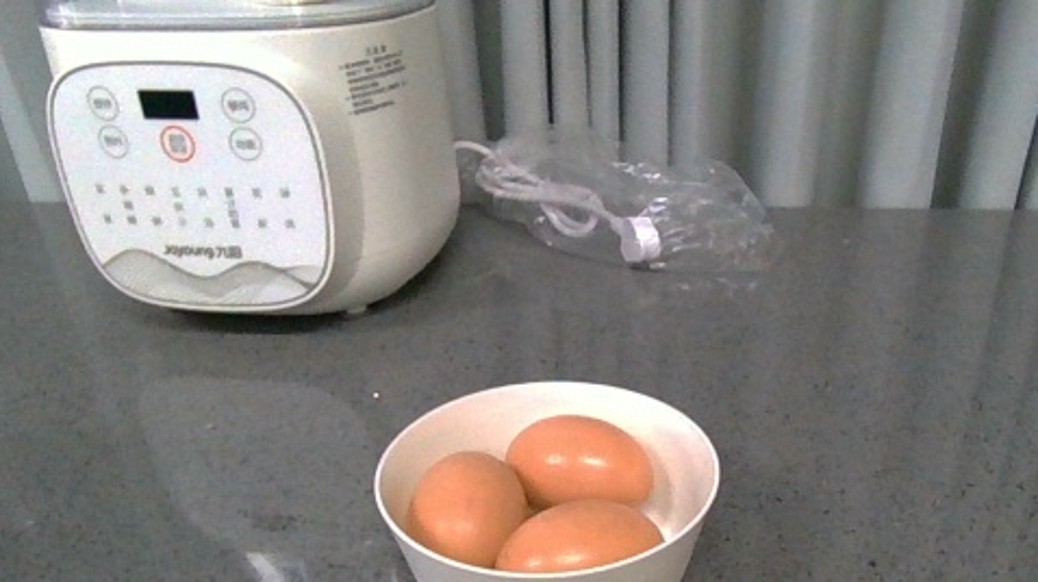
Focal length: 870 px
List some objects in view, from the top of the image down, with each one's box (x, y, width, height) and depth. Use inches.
clear plastic bag: [456, 128, 319, 143], 26.1 in
white power cord: [454, 141, 206, 124], 26.1 in
brown egg: [506, 415, 148, 93], 12.8 in
brown egg: [406, 452, 122, 115], 11.7 in
brown egg: [495, 499, 167, 74], 11.0 in

